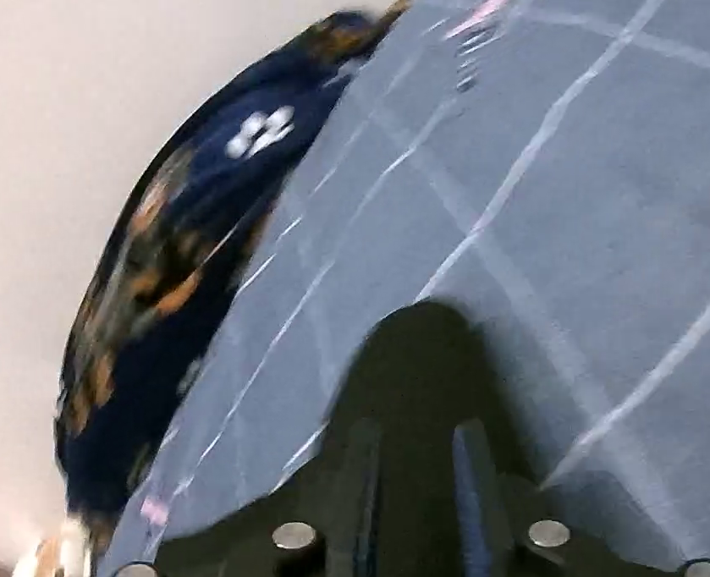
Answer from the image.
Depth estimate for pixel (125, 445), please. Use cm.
63.9 cm

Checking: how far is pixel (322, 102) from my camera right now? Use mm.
553 mm

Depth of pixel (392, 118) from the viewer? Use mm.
402 mm

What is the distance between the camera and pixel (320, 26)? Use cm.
58.5 cm

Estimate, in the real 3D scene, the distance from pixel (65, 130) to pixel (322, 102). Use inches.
14.3 in

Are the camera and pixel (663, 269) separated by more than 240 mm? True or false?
false

